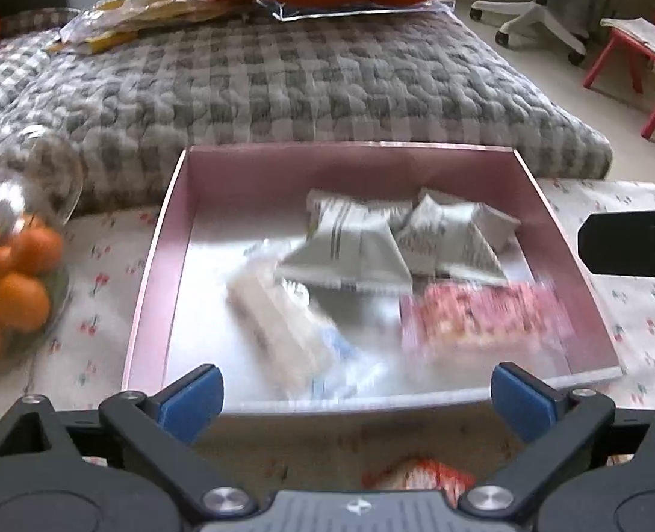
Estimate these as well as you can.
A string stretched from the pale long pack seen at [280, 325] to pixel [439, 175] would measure 17 cm.
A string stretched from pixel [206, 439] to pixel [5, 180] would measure 21 cm.
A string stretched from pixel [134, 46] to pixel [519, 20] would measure 159 cm.
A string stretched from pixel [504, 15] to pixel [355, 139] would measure 174 cm.
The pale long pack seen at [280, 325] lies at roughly 24 cm from the camera.
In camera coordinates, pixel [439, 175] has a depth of 33 cm.
